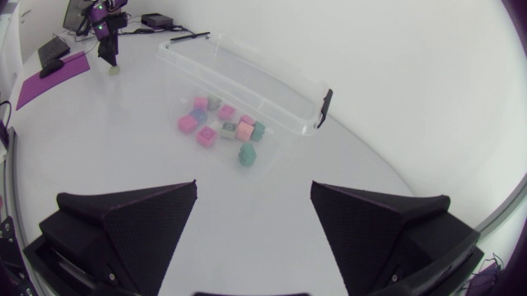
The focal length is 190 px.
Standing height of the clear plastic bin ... 18cm.
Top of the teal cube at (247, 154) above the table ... 8cm.
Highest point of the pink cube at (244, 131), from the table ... 12cm.
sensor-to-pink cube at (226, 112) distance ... 27cm.
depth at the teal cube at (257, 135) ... 27cm.
